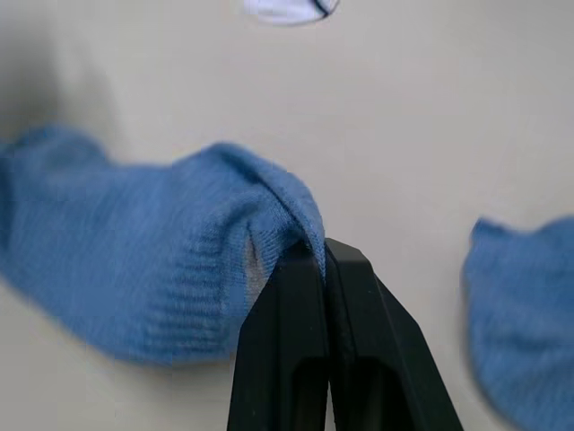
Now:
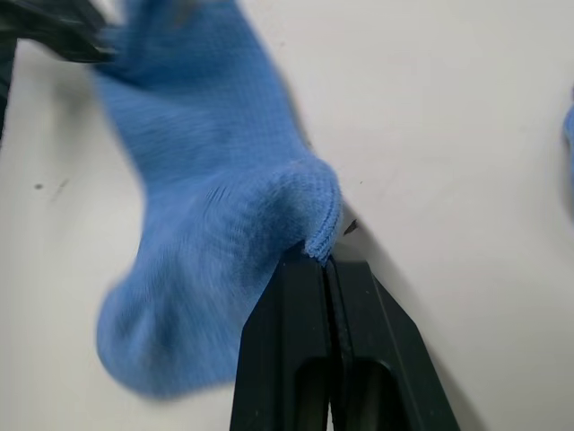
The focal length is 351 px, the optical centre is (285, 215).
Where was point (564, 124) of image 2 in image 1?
[461, 266]
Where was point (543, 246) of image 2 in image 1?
hidden
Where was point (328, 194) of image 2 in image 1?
moved
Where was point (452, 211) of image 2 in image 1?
hidden
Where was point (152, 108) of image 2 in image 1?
[69, 184]
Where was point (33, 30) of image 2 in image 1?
out of view
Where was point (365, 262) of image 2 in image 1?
on the gripper
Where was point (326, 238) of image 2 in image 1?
moved
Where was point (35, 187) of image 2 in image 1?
out of view
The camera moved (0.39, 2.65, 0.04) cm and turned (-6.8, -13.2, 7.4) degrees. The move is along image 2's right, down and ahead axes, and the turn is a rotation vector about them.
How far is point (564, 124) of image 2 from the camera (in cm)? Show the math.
Match in image 1: (461, 266)
Lens distortion: too large to triangulate
Depth by eye ≈ 12.4 cm
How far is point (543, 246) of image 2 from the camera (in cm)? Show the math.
Match in image 1: hidden, so can't triangulate
Depth by eye ≈ 10.6 cm
